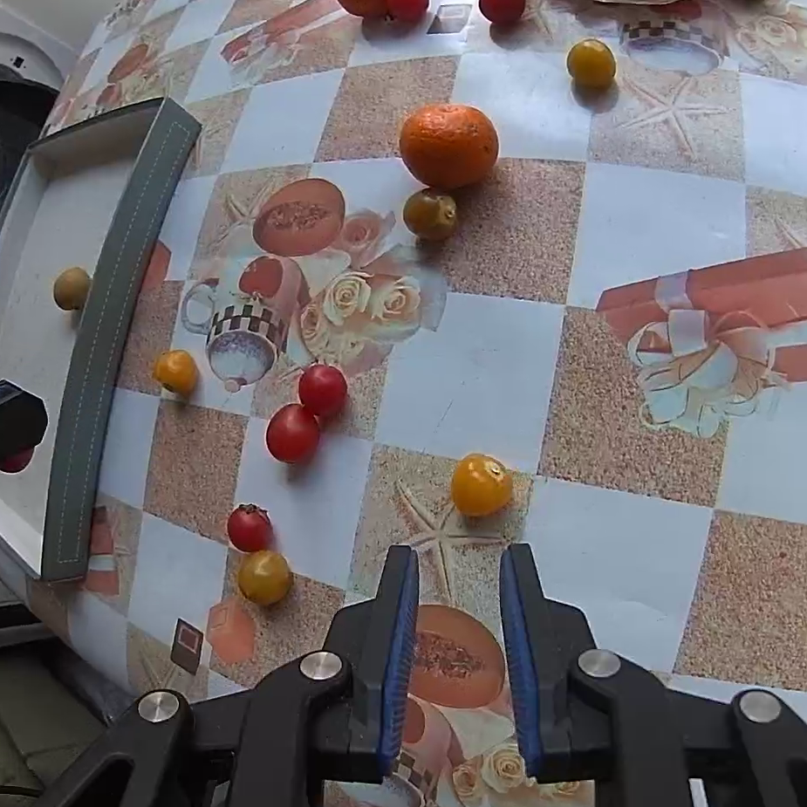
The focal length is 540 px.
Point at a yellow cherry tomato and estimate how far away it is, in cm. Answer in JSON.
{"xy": [480, 488], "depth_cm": 18.3}
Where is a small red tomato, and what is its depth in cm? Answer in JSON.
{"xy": [320, 386], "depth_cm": 20.4}
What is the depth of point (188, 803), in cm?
5.5
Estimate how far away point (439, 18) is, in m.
0.222
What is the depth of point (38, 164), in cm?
31.0
